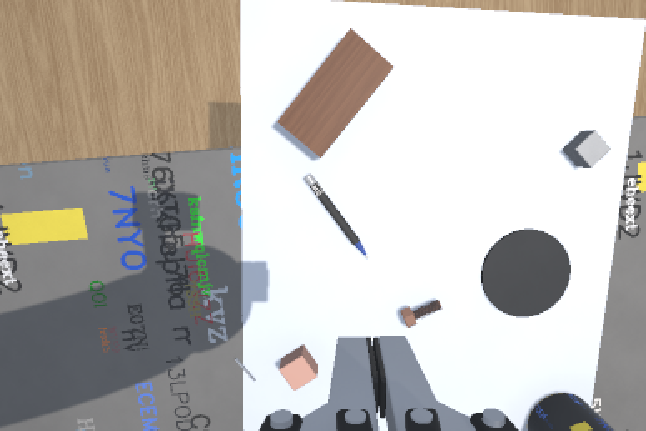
To center on the block at (335, 94), the arm must translate left.
The gripper's remaining advance to be level with the pen at (335, 213) is 295 millimeters.
The gripper's remaining advance to be level with the spot at (135, 290) is 298 millimeters.
To face the cube at (586, 148) head-on, the hand should translate 224 millimeters to the right and 66 millimeters up.
The left/right displacement of the bolt at (417, 313) relative to the tool tip is 67 millimeters to the right.
